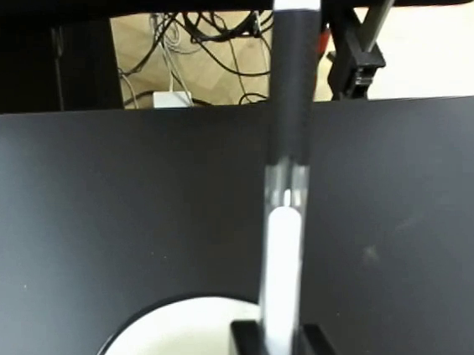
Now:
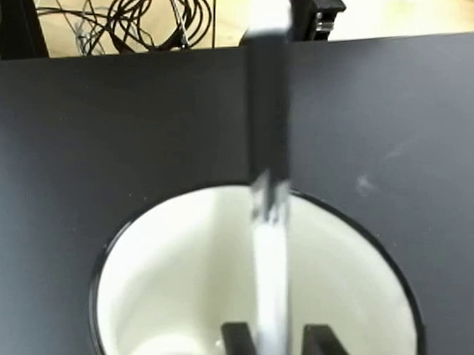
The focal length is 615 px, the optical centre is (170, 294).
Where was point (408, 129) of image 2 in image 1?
[429, 198]
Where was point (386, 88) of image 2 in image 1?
[415, 153]
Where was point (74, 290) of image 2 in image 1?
[97, 337]
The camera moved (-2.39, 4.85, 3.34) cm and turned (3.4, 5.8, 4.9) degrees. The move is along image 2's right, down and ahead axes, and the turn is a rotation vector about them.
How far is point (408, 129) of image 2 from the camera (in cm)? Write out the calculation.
In image 1: (429, 198)
Lens distortion: small
Corrected for the turn = (429, 198) rotated by (-3.4, -5.8, -4.9) degrees = (350, 220)
Disparity in y = 220 − 129 = 91 px
Pixels from centre = 220 − 294 = -74 px
Depth = (focal length × move down − pixels from centre × move ahead) ÷ disparity = (615 × 4.85 − (-74) × 3.34) ÷ 91 = (2982.75 − (-247.16)) ÷ 91 = 3229.91 ÷ 91 = 35.5 cm
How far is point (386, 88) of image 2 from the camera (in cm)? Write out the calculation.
In image 1: (415, 153)
Lens distortion: small
Corrected for the turn = (415, 153) rotated by (-3.4, -5.8, -4.9) degrees = (332, 178)
Disparity in y = 178 − 88 = 90 px
Pixels from centre = 178 − 294 = -116 px
Depth = (focal length × move down − pixels from centre × move ahead) ÷ disparity = (615 × 4.85 − (-116) × 3.34) ÷ 90 = (2982.75 − (-387.44)) ÷ 90 = 3370.19 ÷ 90 = 37.4 cm
